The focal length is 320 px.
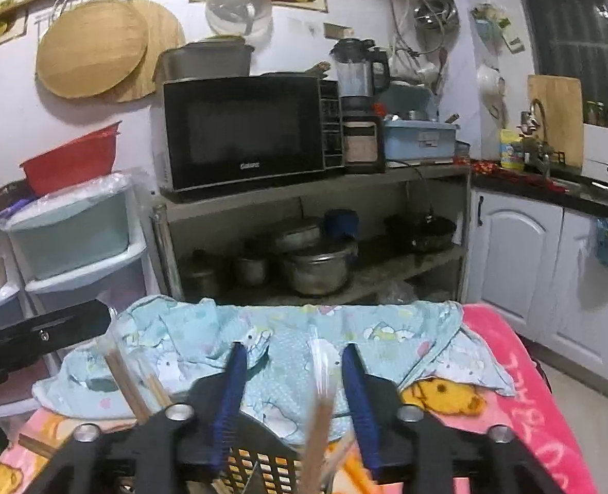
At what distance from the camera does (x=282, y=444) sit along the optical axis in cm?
18.8

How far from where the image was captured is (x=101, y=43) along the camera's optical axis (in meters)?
0.69

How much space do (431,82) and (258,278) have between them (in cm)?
111.4

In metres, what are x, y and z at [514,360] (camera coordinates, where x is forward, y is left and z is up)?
(0.394, -0.334, -0.169)

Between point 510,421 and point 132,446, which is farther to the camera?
point 510,421

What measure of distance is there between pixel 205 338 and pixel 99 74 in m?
0.87

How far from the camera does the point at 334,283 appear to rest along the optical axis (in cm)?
94.1

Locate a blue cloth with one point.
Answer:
[287,338]

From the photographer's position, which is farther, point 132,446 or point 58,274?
point 58,274

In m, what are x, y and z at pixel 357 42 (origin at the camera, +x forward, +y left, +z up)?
(0.830, -0.168, 0.643)

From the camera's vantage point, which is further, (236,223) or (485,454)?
(236,223)

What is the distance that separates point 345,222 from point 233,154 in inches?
20.36

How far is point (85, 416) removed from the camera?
1.096 ft

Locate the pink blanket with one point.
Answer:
[549,431]

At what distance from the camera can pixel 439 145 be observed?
3.682 ft

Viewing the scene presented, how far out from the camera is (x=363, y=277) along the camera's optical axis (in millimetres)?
1052

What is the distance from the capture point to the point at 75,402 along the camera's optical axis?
35.1cm

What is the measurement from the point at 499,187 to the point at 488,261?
1.068ft

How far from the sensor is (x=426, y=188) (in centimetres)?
141.0
